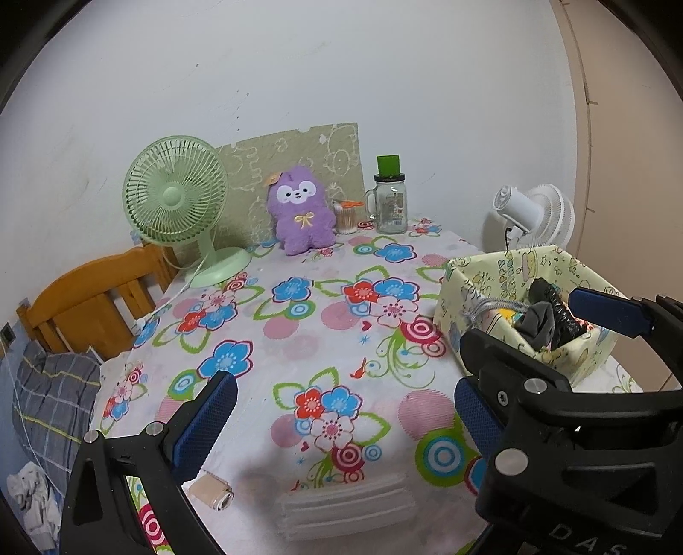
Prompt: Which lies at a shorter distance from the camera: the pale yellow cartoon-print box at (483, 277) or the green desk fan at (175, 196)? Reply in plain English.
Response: Of the two, the pale yellow cartoon-print box at (483, 277) and the green desk fan at (175, 196), the one nearest the camera is the pale yellow cartoon-print box.

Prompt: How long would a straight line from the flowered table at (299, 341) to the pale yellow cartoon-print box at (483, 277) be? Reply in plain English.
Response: The real-world distance between the flowered table at (299, 341) and the pale yellow cartoon-print box at (483, 277) is approximately 243 mm.

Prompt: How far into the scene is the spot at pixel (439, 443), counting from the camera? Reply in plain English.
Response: The distance between the lens and the spot at pixel (439, 443) is 199 mm.

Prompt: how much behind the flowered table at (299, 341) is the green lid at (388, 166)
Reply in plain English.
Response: The green lid at (388, 166) is farther from the camera than the flowered table at (299, 341) by 194 mm.

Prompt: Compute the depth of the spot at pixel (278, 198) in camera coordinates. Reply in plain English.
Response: The distance from the camera to the spot at pixel (278, 198) is 561 mm.

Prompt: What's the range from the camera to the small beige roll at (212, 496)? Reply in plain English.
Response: The camera is separated from the small beige roll at (212, 496) by 165 mm.

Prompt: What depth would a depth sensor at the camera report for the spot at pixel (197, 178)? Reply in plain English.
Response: Seen from the camera, the spot at pixel (197, 178) lies at a depth of 381 mm.

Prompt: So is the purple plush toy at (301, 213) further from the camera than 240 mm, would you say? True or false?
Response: True.

